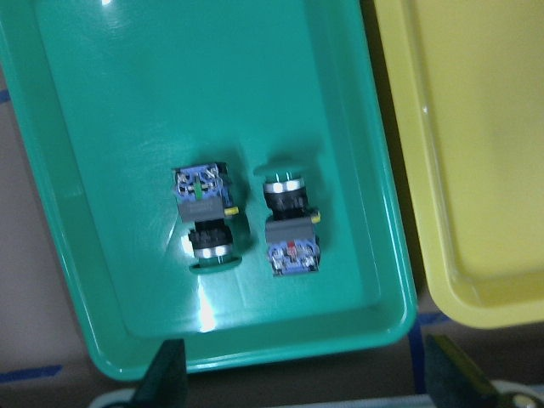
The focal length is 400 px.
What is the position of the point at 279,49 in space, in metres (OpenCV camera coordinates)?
(0.004, -0.107, 0.273)

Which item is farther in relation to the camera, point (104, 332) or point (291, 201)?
point (104, 332)

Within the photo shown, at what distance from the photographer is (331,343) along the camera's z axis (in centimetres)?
27.9

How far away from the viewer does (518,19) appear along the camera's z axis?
9.74 inches

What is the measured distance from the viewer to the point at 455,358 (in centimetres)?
12.5

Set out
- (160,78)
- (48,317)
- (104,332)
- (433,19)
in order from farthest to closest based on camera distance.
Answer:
(48,317)
(104,332)
(160,78)
(433,19)

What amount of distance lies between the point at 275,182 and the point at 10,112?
224 millimetres

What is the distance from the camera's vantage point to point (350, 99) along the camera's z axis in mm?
261

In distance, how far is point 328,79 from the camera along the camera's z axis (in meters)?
0.271

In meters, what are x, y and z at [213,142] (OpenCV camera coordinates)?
(-0.044, -0.045, 0.291)

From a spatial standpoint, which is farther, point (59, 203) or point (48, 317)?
point (48, 317)

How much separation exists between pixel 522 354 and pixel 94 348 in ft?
1.058

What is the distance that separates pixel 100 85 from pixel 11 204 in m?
0.128

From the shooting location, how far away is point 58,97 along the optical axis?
0.993ft

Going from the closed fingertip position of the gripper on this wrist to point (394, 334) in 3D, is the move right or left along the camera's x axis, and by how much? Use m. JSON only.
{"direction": "right", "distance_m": 0.071}

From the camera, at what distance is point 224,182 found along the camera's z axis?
10.80 inches

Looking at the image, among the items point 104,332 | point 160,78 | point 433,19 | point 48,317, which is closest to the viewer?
point 433,19

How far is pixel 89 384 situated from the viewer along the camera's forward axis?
0.344 m

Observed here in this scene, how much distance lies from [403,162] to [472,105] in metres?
0.060

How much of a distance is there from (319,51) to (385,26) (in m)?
0.049

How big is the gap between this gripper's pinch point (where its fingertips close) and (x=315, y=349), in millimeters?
130

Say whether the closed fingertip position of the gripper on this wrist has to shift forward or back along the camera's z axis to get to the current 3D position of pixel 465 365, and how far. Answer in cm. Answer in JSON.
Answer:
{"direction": "back", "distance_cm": 3.9}

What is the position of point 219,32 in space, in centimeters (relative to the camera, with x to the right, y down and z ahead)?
(-3.8, -12.0, 27.8)

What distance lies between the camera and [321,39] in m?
0.268

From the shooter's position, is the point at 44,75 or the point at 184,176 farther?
the point at 44,75

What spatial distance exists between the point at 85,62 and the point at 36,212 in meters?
0.128

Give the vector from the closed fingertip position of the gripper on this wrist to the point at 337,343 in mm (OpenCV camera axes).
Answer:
(33, 41, 118)
